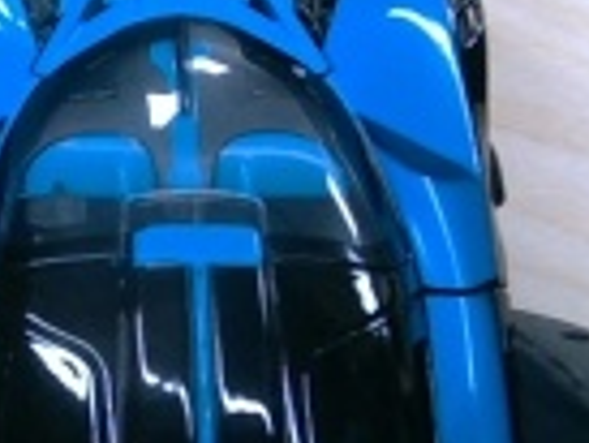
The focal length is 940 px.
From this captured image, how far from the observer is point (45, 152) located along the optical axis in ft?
0.27

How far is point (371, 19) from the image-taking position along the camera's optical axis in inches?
3.70

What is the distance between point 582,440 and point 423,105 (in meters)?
0.03

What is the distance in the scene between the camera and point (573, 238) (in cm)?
14.9

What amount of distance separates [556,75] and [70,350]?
11.0cm

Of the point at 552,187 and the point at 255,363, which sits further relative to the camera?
the point at 552,187

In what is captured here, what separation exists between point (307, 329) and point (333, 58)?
2.7 centimetres

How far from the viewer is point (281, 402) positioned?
0.252ft

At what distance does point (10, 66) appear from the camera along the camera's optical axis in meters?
0.09

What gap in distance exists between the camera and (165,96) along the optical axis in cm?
8.7

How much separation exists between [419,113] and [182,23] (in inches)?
0.92

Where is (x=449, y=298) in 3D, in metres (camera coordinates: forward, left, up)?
(0.085, -0.013, -0.007)

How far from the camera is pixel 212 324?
3.02 inches

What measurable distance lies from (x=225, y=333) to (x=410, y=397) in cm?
1.7

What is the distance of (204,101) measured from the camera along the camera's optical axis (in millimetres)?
87

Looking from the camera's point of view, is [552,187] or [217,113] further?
[552,187]

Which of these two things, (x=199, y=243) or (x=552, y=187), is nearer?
(x=199, y=243)

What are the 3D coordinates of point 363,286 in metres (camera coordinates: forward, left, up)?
(0.081, -0.005, -0.006)

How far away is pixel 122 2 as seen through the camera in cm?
9.1

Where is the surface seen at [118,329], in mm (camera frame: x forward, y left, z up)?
(76, 15, -9)
